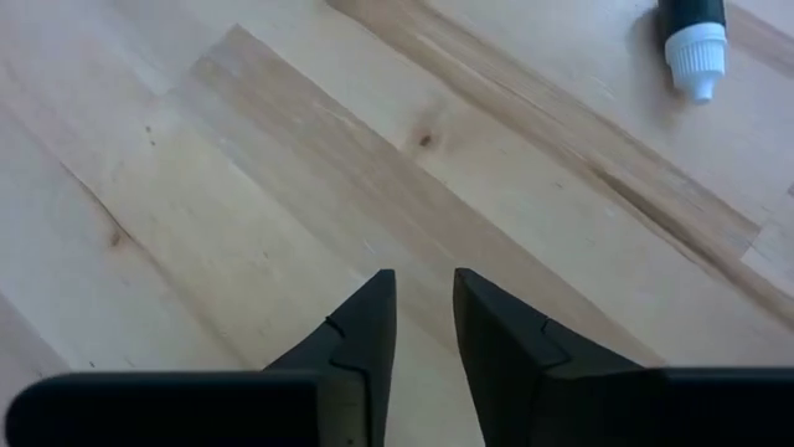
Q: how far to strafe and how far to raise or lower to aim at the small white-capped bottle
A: Right by 3.6 inches; up by 2.5 inches.
